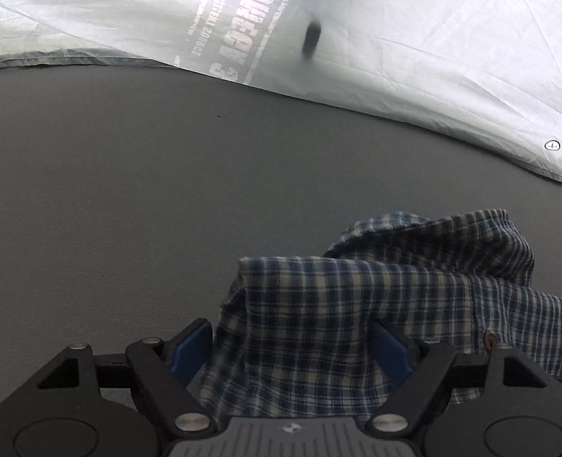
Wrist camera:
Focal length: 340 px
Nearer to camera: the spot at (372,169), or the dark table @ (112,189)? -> The dark table @ (112,189)
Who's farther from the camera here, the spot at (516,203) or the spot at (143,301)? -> The spot at (516,203)
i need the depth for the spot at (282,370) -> Approx. 155 mm
